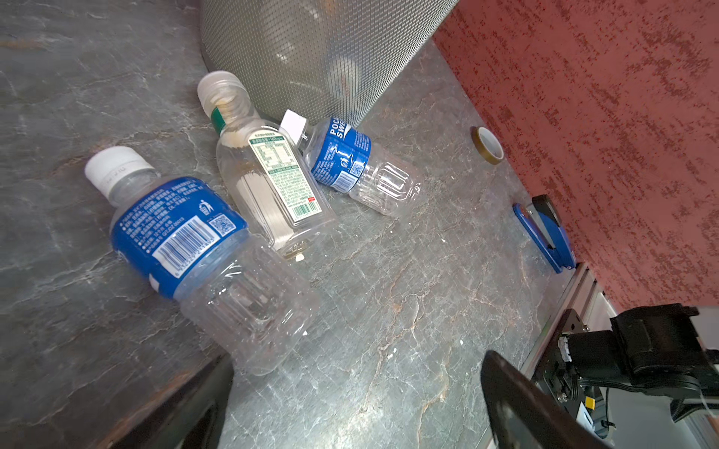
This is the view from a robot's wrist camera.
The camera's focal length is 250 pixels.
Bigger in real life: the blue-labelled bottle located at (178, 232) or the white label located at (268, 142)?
The blue-labelled bottle comes out bigger.

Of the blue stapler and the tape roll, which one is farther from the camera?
The tape roll, by depth.

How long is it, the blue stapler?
0.136 m.

